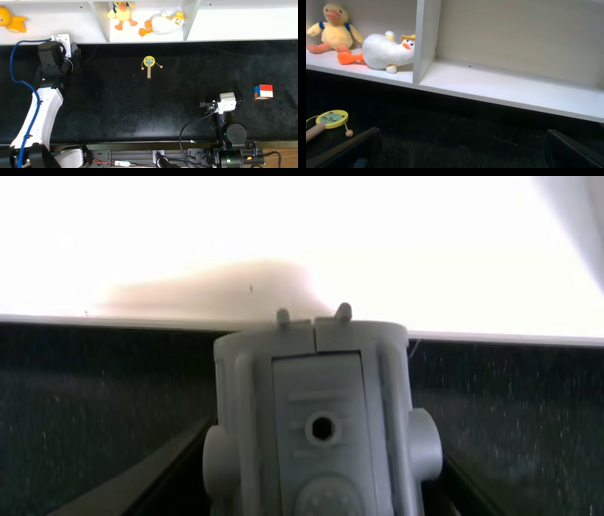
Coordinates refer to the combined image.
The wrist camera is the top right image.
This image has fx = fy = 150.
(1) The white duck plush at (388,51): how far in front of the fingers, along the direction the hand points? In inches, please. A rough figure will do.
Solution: The white duck plush at (388,51): 9 in.
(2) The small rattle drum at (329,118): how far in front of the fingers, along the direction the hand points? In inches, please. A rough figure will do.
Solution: The small rattle drum at (329,118): 6 in.
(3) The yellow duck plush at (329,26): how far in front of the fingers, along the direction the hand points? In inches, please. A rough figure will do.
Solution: The yellow duck plush at (329,26): 13 in.
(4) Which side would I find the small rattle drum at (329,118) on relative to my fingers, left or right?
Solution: I'm going with left.
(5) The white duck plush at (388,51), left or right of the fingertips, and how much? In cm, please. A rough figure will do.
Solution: It's 14 cm left.
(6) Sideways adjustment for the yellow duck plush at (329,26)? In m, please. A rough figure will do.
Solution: Roughly 0.31 m left for the yellow duck plush at (329,26).
